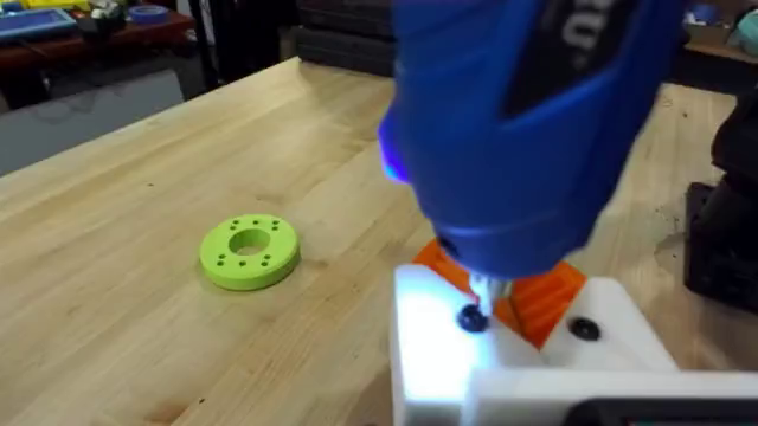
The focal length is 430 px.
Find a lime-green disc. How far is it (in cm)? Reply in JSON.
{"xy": [251, 247], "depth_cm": 41.6}
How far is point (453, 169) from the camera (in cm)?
10.0
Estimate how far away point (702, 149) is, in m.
0.61
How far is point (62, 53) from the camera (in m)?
1.24
